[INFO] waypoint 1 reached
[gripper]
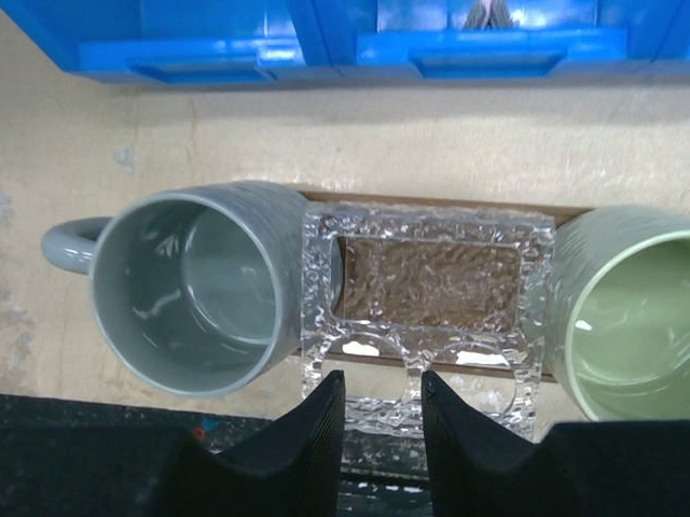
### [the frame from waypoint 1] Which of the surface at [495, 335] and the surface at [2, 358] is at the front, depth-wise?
surface at [495, 335]

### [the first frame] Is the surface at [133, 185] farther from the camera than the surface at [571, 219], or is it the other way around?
surface at [133, 185]

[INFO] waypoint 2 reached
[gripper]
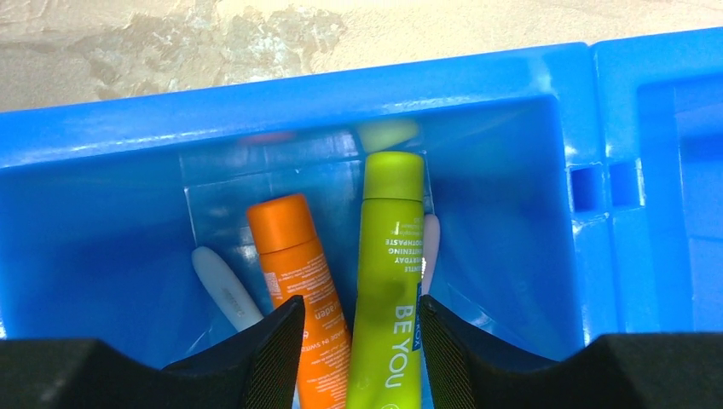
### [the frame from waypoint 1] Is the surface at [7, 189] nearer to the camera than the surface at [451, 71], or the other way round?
surface at [451, 71]

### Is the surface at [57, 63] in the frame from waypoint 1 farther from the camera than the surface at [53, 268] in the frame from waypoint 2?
Yes.

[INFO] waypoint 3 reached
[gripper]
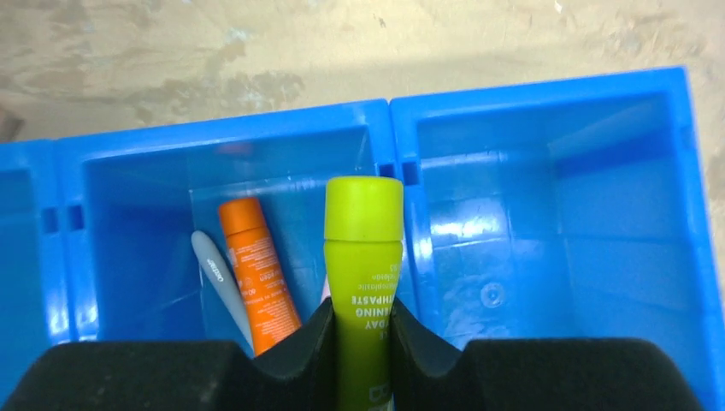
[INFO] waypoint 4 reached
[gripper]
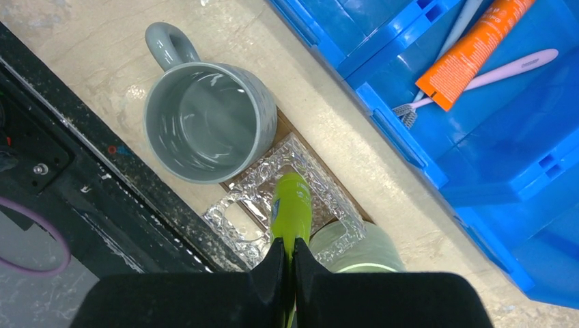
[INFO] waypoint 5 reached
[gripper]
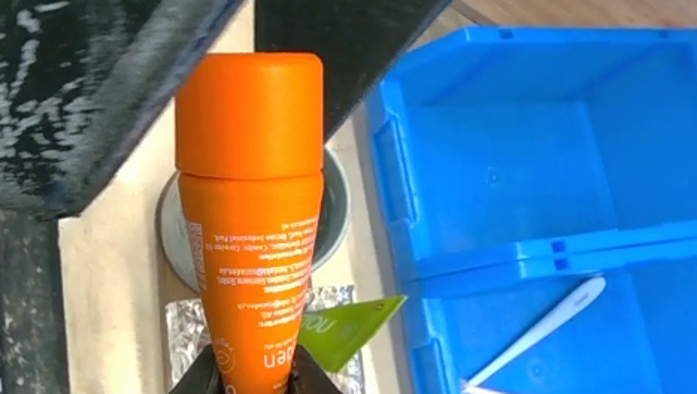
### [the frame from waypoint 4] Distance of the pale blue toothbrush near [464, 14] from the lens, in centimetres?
29.7

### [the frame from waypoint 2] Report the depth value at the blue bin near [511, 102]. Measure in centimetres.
9.1

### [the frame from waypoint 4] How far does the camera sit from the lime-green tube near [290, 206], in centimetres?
18.0

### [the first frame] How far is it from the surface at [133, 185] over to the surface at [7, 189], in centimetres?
10.0

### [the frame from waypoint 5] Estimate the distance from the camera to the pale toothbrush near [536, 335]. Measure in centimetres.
51.2

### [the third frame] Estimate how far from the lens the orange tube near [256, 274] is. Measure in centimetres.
24.5

